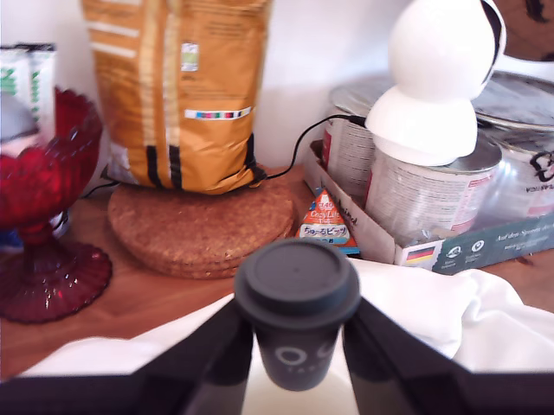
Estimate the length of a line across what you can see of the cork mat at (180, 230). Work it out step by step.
Physical size ≈ 17.3 cm
Opposite edges: (115, 235), (299, 221)
Apparent size = √((299 - 115)² + (235 - 221)²) = 185 px
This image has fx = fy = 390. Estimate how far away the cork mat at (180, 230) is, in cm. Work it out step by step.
Depth = focal length × physical size / apparent size = 390 × 17.3 / 185 = 36.5 cm
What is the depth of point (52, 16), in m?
0.322
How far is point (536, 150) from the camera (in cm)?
32.7
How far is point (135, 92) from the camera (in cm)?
31.7
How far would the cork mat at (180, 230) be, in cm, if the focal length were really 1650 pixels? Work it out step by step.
Depth = focal length × physical size / apparent size = 1650 × 17.3 / 185 = 154.3 cm
